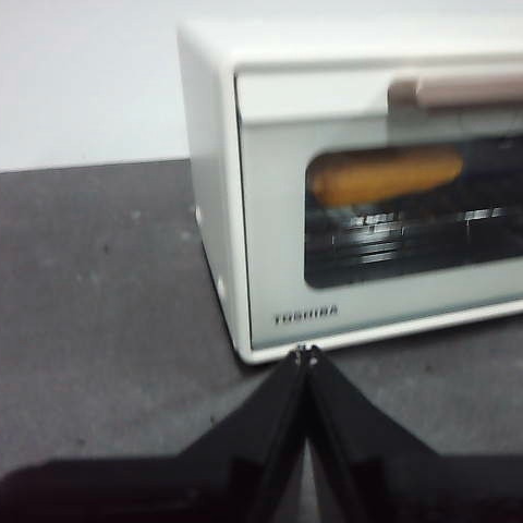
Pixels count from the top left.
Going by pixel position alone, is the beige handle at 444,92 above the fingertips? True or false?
True.
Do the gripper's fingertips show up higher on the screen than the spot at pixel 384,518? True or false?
True.
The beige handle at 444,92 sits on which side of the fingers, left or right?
Right, I think.
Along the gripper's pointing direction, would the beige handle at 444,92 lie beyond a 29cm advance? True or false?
False.
